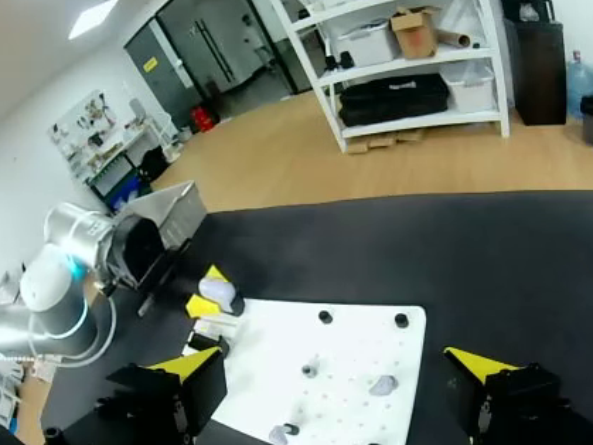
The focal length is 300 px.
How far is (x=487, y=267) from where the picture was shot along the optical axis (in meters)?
0.258

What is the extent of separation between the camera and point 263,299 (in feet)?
1.230

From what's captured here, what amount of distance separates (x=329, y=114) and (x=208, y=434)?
6.526 ft

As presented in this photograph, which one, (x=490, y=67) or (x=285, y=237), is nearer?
(x=285, y=237)

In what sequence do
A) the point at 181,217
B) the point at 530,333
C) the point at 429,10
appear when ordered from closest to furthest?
the point at 530,333 < the point at 181,217 < the point at 429,10

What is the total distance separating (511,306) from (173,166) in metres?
4.468

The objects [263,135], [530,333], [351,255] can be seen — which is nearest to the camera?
[530,333]

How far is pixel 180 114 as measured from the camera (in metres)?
4.314

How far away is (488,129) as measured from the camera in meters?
1.598

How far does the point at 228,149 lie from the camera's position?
10.901 feet

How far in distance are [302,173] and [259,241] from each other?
171.0 cm

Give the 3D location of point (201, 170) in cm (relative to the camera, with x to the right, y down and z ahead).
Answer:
(-108.2, -59.2, 325.9)

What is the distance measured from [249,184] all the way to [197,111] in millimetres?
2599

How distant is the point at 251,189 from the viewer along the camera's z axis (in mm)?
2325

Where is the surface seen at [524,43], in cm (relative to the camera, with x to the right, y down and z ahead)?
(123.7, -109.9, 112.1)

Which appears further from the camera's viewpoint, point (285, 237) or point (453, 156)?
point (453, 156)

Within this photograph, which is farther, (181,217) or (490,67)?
(490,67)

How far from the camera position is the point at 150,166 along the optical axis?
394.6 cm

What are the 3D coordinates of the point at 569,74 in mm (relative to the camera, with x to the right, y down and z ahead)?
(1647, -1023, 1119)

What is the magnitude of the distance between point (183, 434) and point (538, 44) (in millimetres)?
2037

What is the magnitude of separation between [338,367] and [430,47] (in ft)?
5.406

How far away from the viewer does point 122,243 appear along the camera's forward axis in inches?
12.72

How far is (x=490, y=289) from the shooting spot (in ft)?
0.787
